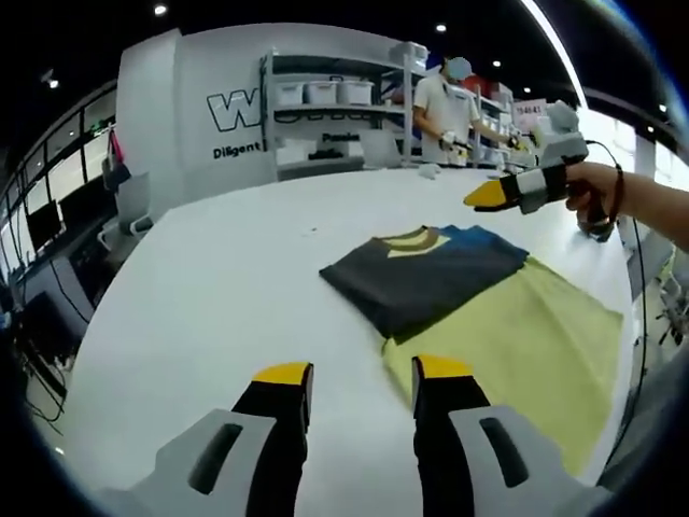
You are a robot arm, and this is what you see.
Measured from the camera, the surface at (374, 95) is 2.51 meters away.
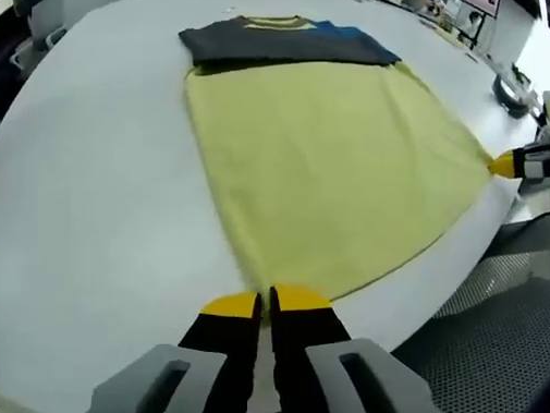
Measured from the camera, the surface at (314, 76) is 0.24 meters away.
